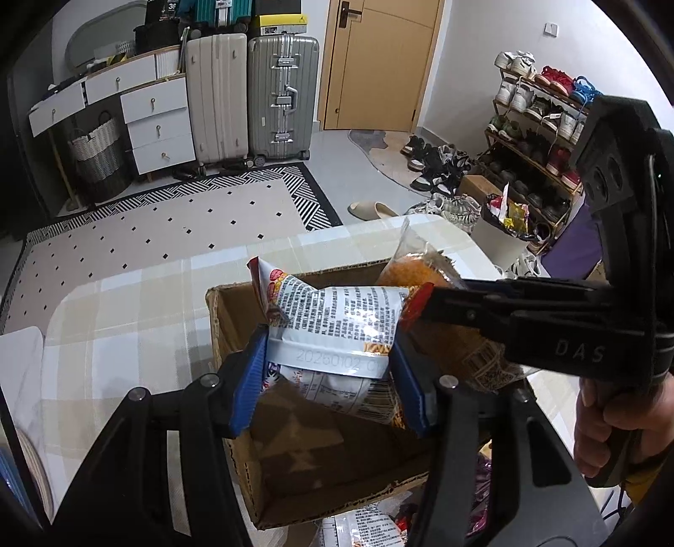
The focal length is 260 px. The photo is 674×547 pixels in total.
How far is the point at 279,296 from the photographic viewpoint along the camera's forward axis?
11.9 centimetres

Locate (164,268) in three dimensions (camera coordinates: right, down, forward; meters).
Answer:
(-0.305, 0.012, 0.397)

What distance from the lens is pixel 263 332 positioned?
0.369 feet

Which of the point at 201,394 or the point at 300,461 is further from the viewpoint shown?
the point at 300,461

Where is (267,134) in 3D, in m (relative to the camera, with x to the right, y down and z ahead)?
(-0.490, -0.980, 1.755)

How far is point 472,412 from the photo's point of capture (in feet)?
0.197

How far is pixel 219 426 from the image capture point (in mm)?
61

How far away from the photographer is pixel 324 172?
1.836 metres

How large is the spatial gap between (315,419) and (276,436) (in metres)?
0.056

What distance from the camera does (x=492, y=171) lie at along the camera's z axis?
1.685m

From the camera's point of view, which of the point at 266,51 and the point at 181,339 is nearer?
the point at 181,339

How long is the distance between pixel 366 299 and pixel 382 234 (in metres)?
0.409

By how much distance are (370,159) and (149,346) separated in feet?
6.960

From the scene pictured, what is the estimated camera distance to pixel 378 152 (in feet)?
7.175

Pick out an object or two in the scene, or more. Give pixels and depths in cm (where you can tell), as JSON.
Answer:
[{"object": "bin", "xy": [505, 214], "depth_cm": 102.0}, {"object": "white snack packet", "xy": [337, 319], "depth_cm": 11.3}, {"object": "open cardboard box", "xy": [219, 319]}]

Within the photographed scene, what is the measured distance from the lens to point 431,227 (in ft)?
1.806

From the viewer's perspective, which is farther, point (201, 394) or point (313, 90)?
point (313, 90)

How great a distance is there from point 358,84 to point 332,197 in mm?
1537
